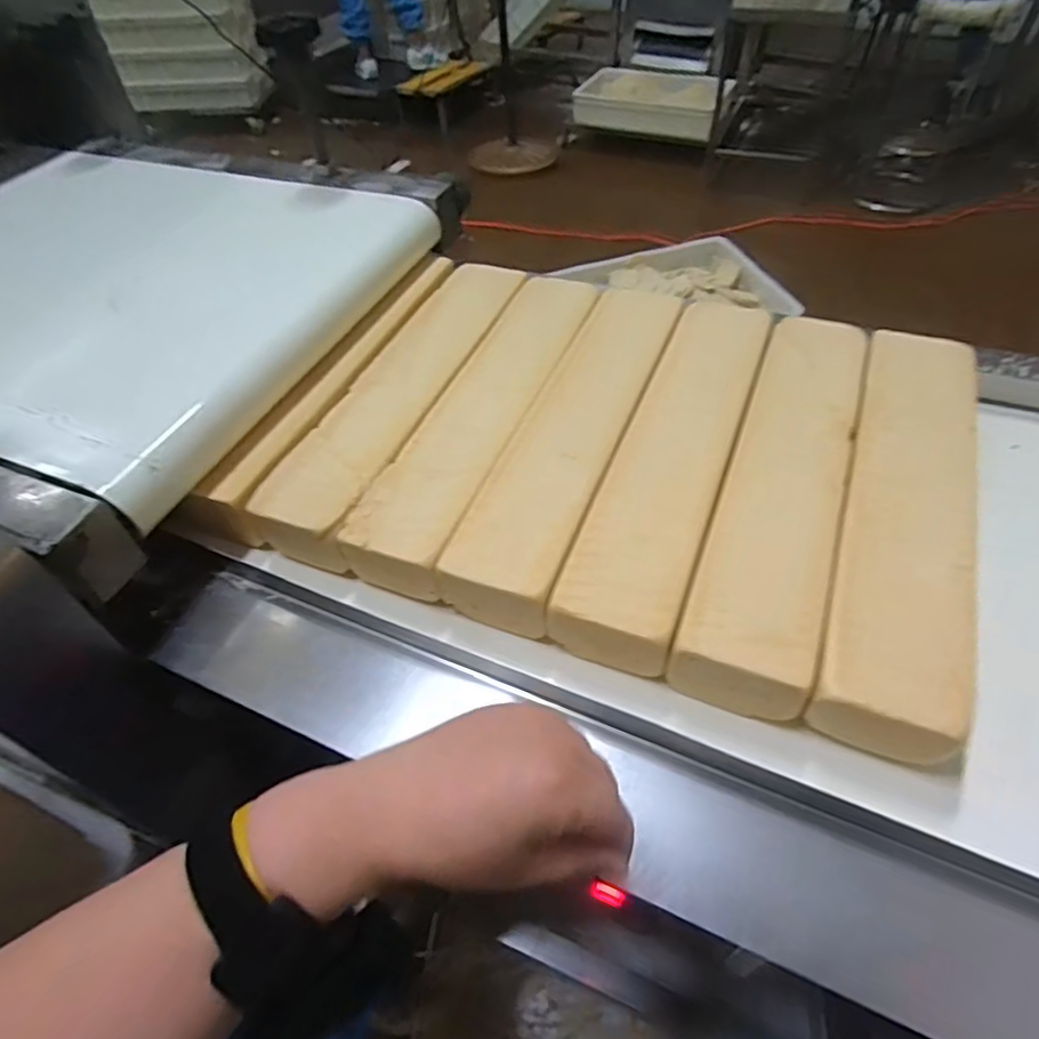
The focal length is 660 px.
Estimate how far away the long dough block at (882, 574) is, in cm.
45.8
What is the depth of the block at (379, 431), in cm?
58.2
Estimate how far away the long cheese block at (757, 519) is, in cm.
48.3
